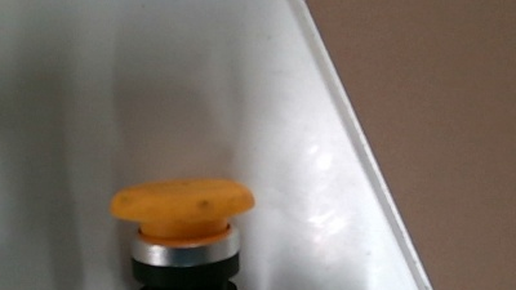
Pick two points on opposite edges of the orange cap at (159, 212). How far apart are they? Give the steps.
True span ≈ 3.4 cm
Opposite edges: (111, 212), (243, 212)
Span in the image = 243 − 111 = 132 px
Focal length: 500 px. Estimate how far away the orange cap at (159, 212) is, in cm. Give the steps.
Distance from the camera = focal length × true span / span in the image = 500 × 3.4 / 132 = 12.9 cm
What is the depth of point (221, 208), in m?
0.128
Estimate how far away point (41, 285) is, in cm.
16.1
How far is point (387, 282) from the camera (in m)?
0.161
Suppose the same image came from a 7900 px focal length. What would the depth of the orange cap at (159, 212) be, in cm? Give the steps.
Distance from the camera = focal length × true span / span in the image = 7900 × 3.4 / 132 = 203.5 cm
